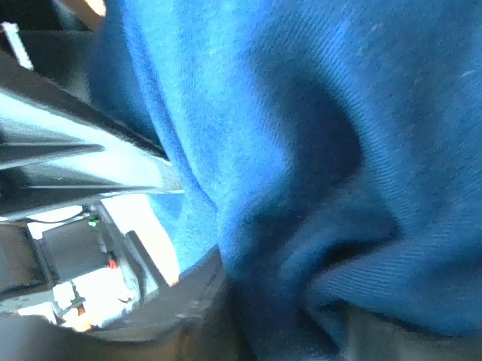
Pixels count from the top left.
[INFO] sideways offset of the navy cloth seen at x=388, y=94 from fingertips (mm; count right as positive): +18
